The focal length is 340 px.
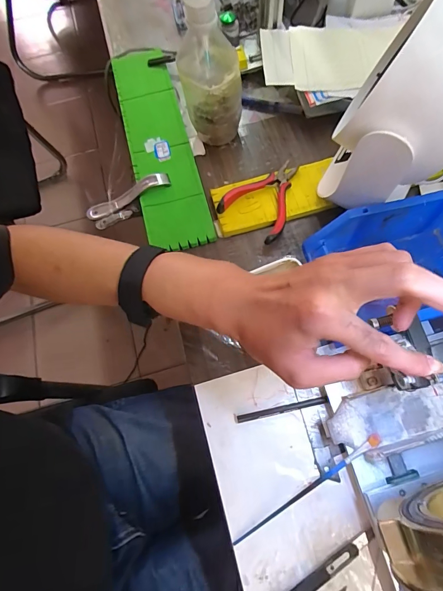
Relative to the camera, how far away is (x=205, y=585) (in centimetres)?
39.4

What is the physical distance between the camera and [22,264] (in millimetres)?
314

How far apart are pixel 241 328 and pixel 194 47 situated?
372 mm

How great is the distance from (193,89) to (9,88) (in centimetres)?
84.0

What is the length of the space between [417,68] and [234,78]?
0.209 meters

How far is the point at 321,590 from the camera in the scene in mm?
302

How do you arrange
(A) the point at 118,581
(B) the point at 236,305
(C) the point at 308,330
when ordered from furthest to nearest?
1. (A) the point at 118,581
2. (B) the point at 236,305
3. (C) the point at 308,330

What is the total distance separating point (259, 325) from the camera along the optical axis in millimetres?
230

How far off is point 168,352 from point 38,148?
0.900 m

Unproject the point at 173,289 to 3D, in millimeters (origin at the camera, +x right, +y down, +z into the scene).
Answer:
(-36, -5, 263)

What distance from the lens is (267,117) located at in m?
0.497

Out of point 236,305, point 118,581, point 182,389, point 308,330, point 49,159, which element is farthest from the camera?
point 49,159

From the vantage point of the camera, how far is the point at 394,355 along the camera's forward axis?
0.661 ft

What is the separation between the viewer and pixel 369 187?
335 mm

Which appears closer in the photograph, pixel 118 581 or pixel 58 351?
pixel 118 581

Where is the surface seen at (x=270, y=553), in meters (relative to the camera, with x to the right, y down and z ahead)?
(0.045, 0.234, 0.317)

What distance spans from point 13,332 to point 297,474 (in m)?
1.129

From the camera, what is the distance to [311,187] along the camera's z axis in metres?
0.428

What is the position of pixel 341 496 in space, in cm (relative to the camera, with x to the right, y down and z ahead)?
(11.5, 19.1, 32.7)

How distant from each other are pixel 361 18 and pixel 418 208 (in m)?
0.330

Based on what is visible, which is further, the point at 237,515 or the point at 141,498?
the point at 141,498

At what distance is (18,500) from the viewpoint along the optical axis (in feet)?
1.135

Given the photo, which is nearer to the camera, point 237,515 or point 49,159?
point 237,515
